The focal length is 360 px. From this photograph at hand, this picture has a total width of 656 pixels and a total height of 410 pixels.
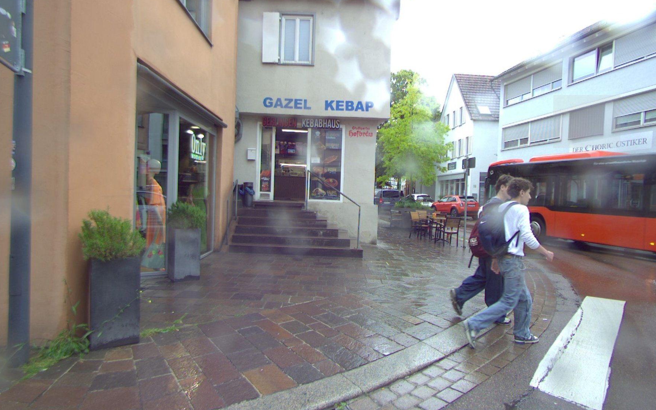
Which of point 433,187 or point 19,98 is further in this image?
point 433,187

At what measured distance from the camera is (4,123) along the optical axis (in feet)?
10.5

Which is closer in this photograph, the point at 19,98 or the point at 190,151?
the point at 19,98

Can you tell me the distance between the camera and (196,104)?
649cm

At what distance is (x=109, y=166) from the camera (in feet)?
12.8

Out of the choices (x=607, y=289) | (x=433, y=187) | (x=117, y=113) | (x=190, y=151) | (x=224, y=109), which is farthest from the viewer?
(x=433, y=187)

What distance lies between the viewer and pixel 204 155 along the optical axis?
8228mm

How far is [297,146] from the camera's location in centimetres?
1450

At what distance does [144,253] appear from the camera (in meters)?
5.77

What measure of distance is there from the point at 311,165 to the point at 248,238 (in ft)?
10.0

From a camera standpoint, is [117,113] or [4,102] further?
[117,113]

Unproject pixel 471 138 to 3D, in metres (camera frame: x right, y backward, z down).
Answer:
(11.19, -28.57, -4.97)

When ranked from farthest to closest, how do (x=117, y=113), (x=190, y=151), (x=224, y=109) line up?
(x=224, y=109), (x=190, y=151), (x=117, y=113)

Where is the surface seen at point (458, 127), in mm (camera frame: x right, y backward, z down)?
(11006, -30897, -6309)

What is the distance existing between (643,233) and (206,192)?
11439 millimetres

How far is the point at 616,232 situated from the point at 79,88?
510 inches

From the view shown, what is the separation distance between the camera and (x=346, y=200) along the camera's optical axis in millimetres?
10417

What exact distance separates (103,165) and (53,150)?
60 centimetres

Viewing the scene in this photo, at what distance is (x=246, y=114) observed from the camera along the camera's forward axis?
33.8 feet

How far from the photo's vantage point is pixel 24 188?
10.3 ft

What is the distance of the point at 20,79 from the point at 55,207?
1055 mm

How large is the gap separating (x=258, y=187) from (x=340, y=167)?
2459 mm

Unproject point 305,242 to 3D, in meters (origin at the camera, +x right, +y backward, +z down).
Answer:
(-0.51, -8.37, 0.82)
